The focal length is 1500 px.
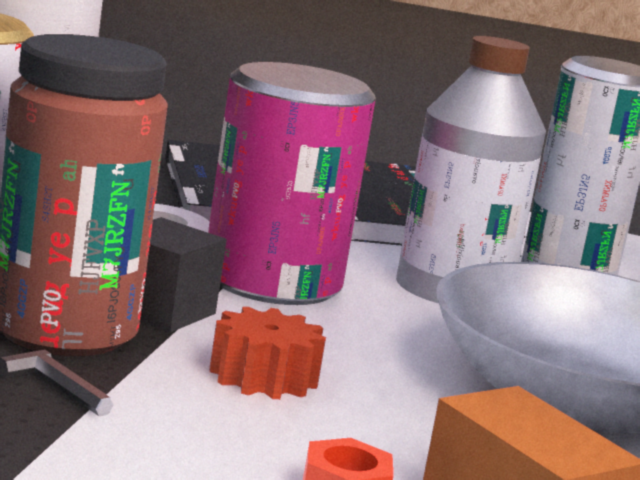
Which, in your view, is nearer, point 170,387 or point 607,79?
point 170,387

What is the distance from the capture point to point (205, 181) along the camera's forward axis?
2.954 feet

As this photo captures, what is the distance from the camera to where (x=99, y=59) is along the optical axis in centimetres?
62.2

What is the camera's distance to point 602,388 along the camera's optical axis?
2.025ft

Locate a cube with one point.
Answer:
(181, 275)

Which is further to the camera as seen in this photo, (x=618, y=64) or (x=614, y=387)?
(x=618, y=64)

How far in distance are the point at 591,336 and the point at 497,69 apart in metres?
0.15

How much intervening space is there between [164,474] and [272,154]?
215 mm

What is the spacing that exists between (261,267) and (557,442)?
0.24 meters

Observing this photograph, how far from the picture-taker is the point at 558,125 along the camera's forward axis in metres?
0.79

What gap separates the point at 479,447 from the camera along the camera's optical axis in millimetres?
547

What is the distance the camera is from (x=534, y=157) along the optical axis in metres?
0.78

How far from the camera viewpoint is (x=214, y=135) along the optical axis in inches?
42.09

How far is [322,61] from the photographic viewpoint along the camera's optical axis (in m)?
1.40

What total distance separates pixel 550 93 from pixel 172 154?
0.58 m

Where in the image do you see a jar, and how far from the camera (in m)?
(79, 192), 0.625 m

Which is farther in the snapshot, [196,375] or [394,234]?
[394,234]

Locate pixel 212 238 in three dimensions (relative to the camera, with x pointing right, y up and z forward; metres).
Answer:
(-0.051, 0.001, 0.715)

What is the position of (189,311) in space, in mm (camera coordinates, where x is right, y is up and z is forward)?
(-62, -34, 706)
